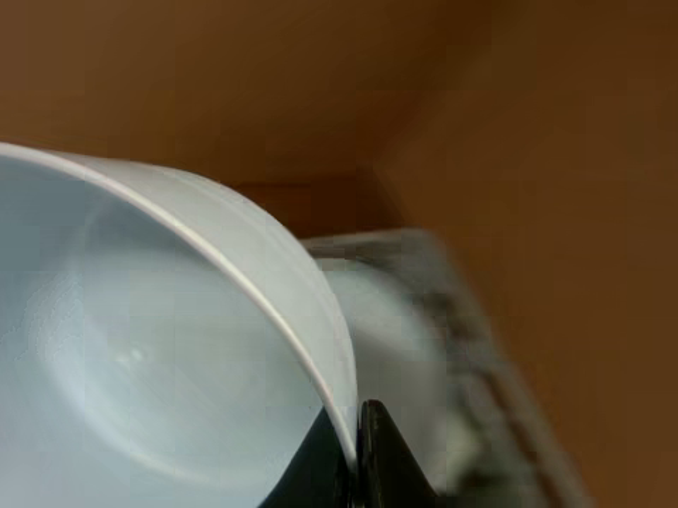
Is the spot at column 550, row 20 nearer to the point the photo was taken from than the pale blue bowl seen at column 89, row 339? Nope.
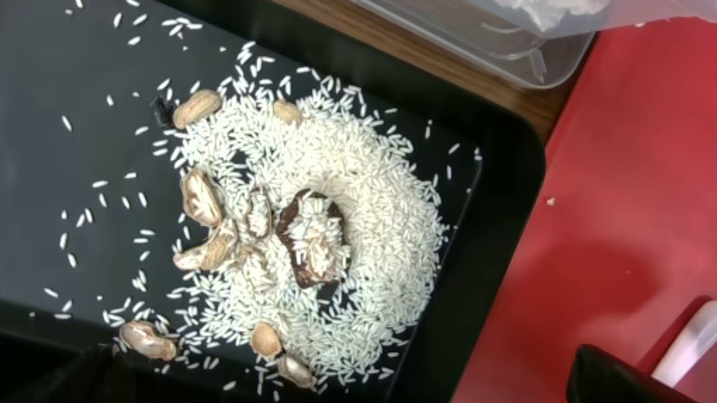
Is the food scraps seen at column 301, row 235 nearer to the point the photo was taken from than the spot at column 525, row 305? Yep.
